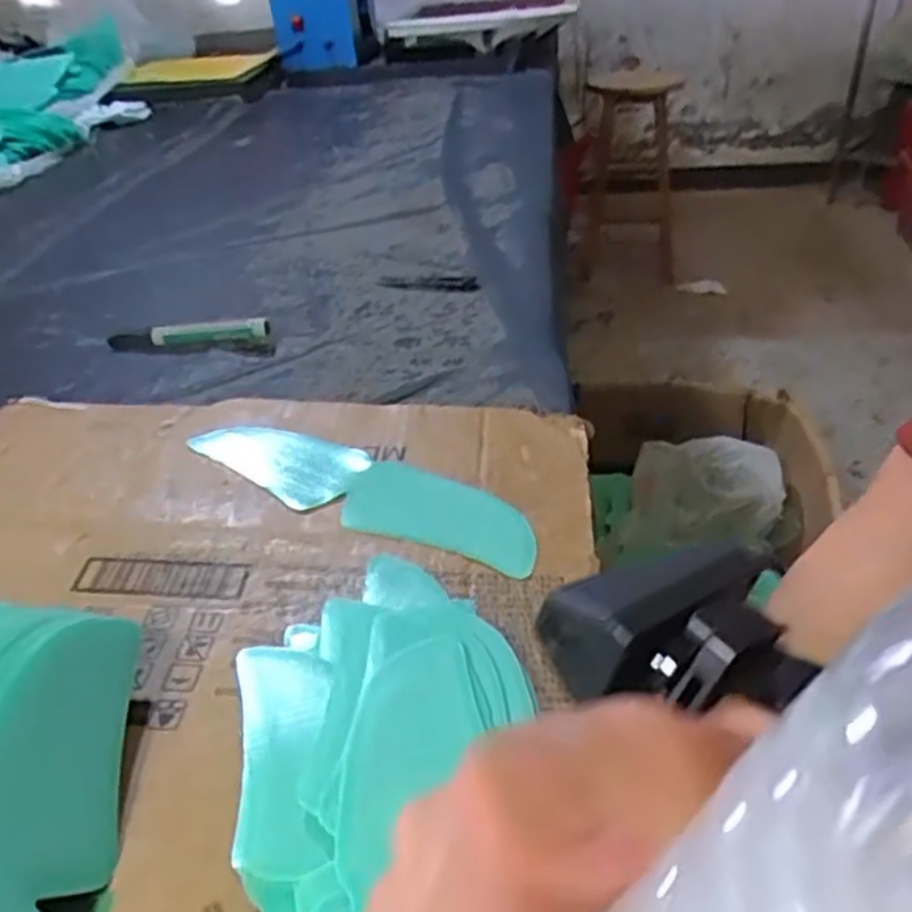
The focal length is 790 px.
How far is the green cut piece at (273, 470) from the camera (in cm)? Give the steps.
Opposite edges: (186, 442), (349, 487)
Actual span ~ 10.7 cm
Apparent span = sqrt((349 - 186)**2 + (487 - 442)**2) = 169 px
Depth = focal length * actual span / apparent span = 790 * 10.7 / 169 = 50.0 cm
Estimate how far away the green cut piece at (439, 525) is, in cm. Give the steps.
Opposite edges: (347, 488), (537, 546)
Actual span ~ 11.3 cm
Apparent span = sqrt((537 - 347)**2 + (546 - 488)**2) = 199 px
Depth = focal length * actual span / apparent span = 790 * 11.3 / 199 = 44.9 cm
